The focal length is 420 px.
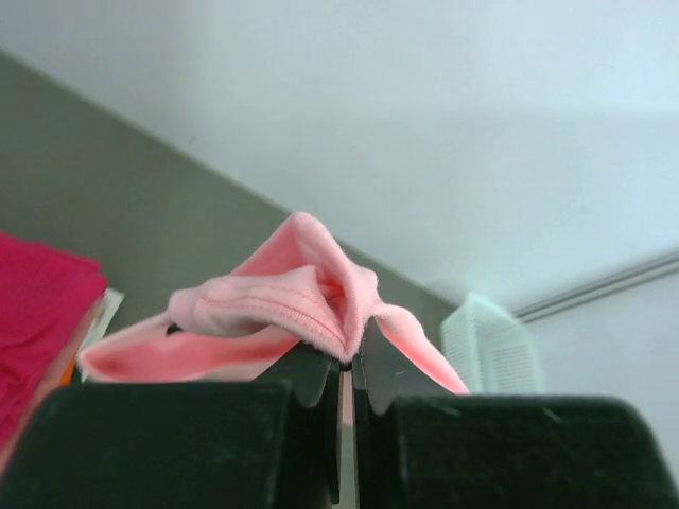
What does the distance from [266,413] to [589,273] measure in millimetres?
1016

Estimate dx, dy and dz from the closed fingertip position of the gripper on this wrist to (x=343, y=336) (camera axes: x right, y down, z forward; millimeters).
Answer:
(-1, 2, -44)

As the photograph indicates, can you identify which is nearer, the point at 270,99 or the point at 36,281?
the point at 36,281

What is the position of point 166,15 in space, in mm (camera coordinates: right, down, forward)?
(-225, -302, 515)

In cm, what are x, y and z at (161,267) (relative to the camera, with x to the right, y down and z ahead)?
(-25.9, 1.8, 58.5)

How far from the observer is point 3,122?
1.740 ft

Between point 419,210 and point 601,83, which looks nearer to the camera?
point 601,83

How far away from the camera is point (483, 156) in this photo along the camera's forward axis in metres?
0.660

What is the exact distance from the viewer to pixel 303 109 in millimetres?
613

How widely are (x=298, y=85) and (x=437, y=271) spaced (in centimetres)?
52.5

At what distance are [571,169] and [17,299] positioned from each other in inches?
29.44

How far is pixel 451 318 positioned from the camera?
937 mm

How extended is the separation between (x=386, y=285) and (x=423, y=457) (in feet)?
2.862

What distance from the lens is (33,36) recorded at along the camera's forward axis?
55.0 centimetres

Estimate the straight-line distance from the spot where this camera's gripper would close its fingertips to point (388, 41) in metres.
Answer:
0.476

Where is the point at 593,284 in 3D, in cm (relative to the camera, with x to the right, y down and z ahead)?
(55.7, 6.6, 92.0)

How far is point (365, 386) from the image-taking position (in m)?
0.074

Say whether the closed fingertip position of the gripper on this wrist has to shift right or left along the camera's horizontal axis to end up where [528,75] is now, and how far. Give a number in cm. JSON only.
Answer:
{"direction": "right", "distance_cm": 24.3}

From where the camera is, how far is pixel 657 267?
83.7cm

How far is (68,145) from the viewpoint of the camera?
22.53 inches

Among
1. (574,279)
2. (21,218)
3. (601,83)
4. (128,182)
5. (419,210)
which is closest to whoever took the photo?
(21,218)

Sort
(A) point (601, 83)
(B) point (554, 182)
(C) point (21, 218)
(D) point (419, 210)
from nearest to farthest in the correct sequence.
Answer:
(C) point (21, 218) < (A) point (601, 83) < (B) point (554, 182) < (D) point (419, 210)

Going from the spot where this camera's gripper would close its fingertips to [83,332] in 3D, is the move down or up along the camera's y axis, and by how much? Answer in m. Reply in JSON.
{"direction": "down", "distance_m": 0.061}

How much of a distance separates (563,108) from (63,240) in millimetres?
694

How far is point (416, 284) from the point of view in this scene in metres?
0.971

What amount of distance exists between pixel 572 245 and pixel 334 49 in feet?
1.984

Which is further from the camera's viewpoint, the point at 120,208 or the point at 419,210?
the point at 419,210
